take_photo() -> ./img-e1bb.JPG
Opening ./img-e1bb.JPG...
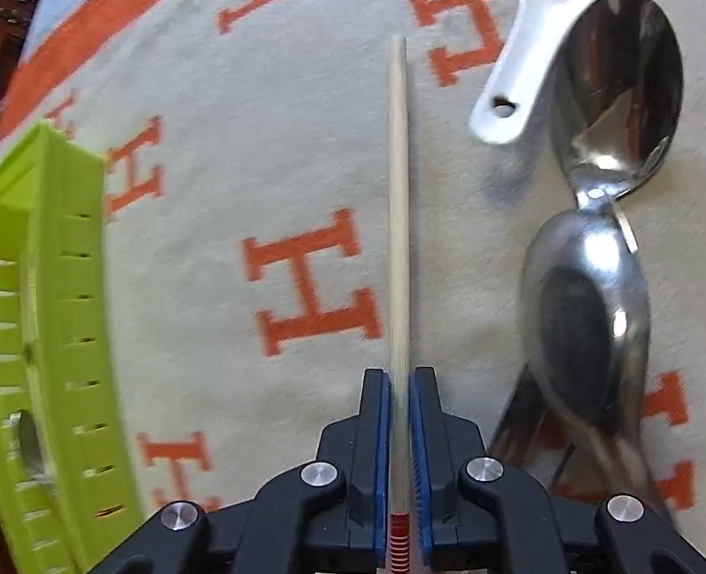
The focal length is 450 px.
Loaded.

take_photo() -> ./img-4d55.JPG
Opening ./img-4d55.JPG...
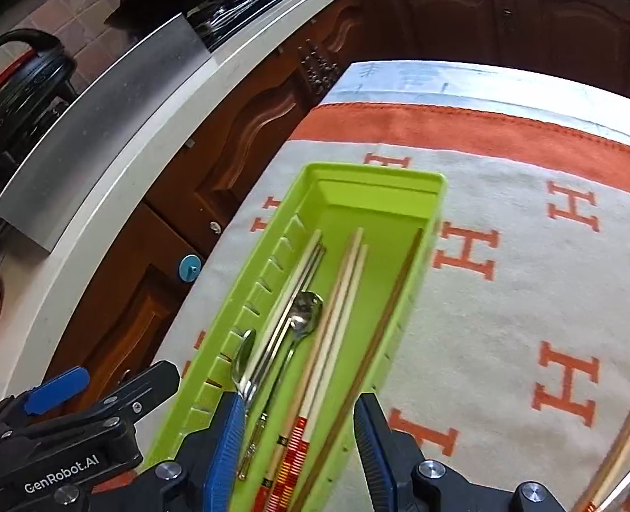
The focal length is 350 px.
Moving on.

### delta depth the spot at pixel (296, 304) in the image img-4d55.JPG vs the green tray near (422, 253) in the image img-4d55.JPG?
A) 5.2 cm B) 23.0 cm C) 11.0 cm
A

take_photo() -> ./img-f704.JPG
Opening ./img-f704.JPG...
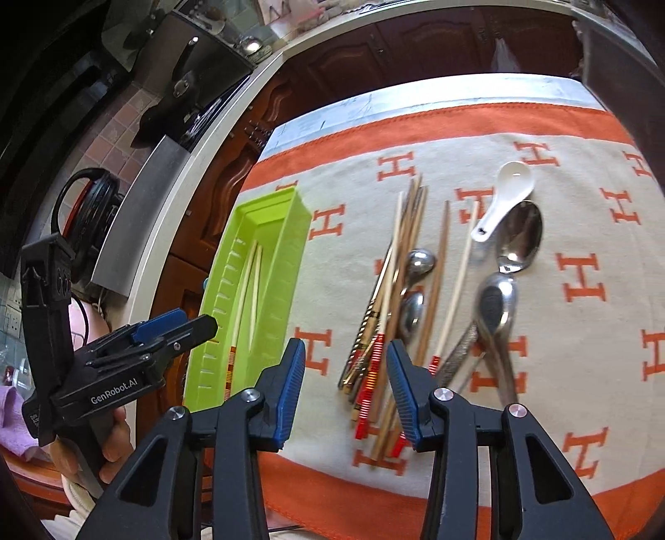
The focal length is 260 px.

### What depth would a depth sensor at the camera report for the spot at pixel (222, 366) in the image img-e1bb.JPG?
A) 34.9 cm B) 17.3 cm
B

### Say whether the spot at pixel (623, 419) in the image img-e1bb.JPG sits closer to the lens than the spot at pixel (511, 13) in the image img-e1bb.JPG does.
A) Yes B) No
A

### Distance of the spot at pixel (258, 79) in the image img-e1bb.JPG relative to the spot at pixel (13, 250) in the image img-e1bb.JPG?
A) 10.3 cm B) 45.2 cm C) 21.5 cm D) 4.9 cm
C

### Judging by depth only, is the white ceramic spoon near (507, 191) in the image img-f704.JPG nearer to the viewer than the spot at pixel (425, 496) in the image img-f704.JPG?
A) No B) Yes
A

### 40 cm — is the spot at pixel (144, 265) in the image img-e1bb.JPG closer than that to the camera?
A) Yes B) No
A

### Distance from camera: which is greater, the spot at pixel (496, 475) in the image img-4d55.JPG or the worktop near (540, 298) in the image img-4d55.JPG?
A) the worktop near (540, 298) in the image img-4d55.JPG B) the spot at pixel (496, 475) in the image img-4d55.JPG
A

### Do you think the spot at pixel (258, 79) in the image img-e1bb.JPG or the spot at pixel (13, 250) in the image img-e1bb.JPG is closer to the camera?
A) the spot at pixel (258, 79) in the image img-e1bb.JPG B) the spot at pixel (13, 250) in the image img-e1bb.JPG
A

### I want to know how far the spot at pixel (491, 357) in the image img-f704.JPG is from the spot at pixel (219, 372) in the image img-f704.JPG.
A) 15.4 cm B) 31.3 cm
B

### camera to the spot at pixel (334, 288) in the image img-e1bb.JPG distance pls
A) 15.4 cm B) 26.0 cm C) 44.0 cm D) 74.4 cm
A

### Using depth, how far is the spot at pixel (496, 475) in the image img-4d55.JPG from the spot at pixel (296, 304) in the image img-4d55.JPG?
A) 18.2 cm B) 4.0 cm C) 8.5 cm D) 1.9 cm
A

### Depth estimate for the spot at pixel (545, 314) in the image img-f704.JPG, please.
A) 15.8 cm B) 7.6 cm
A

